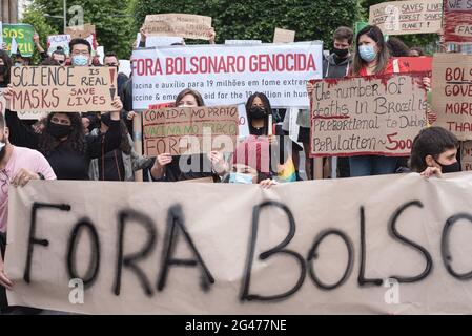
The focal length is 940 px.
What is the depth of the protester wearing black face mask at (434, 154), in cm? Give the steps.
Endpoints: (434, 126), (434, 175)
Actual size ≈ 28.9 cm
Size in the image = 175 − 126 = 49 px
Distance = focal length × actual size ÷ size in the image = 940 × 28.9 ÷ 49 = 554.4 cm
